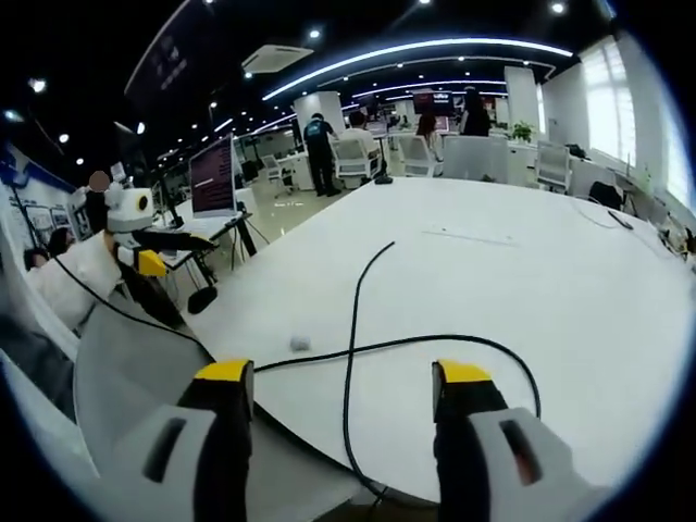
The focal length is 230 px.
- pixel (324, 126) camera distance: 121.6 inches
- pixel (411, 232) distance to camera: 25.2 inches
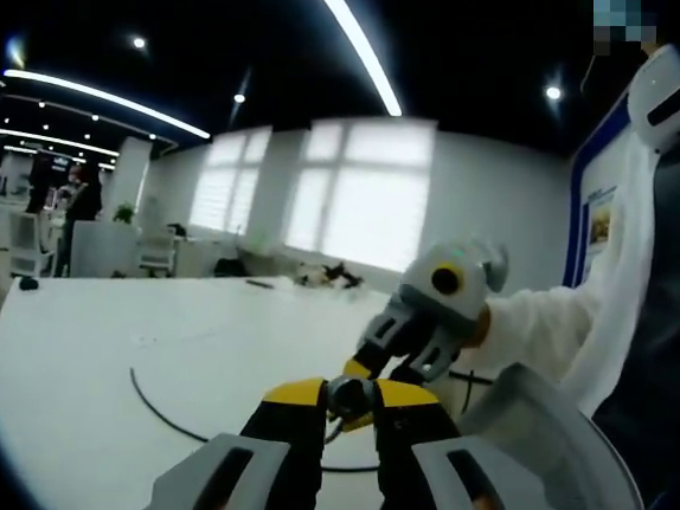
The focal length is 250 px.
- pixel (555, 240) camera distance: 67.9 inches
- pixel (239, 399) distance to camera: 15.3 inches
